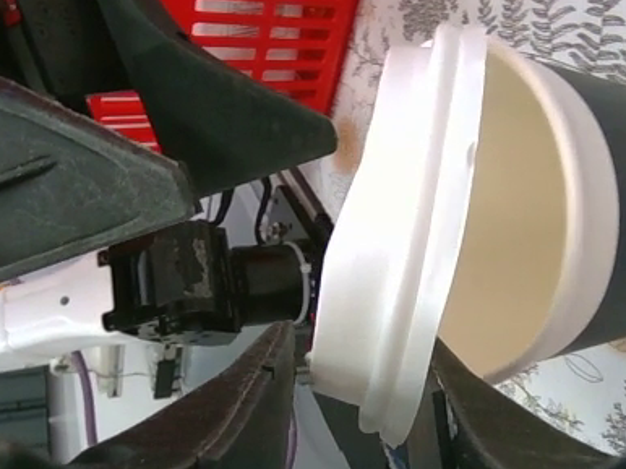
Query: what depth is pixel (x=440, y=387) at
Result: approximately 0.102 m
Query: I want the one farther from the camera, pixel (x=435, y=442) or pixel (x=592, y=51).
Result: pixel (x=592, y=51)
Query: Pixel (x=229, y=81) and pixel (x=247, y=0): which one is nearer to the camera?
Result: pixel (x=229, y=81)
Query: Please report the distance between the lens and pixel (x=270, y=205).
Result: approximately 0.575 m
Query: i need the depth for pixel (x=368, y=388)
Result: approximately 0.124 m
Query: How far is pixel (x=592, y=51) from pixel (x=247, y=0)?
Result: approximately 0.213 m
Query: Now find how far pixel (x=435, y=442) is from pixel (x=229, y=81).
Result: approximately 0.178 m
